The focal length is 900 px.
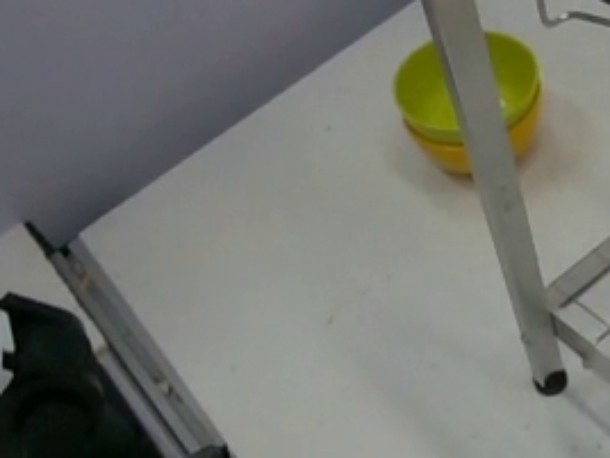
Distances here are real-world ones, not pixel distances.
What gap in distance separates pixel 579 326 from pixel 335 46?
1.612 ft

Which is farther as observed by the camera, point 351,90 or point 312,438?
point 351,90

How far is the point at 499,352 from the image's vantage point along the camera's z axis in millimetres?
611

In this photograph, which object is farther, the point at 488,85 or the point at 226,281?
the point at 226,281

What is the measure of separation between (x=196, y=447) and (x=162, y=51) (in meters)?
0.377

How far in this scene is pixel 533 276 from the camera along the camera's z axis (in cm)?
49.6

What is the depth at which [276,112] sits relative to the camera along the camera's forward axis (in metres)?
0.872

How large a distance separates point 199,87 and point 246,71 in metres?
0.050

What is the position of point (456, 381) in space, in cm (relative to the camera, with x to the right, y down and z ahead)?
(10.4, 10.5, 60.9)

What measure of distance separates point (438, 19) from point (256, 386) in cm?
37.8

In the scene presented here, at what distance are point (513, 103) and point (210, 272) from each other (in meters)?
0.282

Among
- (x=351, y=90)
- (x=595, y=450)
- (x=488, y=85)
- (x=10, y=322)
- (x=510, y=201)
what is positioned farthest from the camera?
(x=351, y=90)

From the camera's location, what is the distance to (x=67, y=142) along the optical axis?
0.862 metres

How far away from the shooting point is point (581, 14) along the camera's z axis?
0.804 meters

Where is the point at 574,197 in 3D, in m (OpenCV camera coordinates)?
(0.207, -0.026, 0.676)

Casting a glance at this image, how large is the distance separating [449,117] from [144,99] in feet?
0.968

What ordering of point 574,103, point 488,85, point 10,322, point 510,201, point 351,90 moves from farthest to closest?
point 351,90 → point 574,103 → point 10,322 → point 510,201 → point 488,85

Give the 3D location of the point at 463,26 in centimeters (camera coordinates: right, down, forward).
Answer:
(6.5, -8.2, 37.0)

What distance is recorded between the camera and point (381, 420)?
0.612m

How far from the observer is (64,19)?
0.805 meters

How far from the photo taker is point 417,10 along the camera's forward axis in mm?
897

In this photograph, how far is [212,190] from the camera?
2.730 ft

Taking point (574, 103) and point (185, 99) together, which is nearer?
point (574, 103)
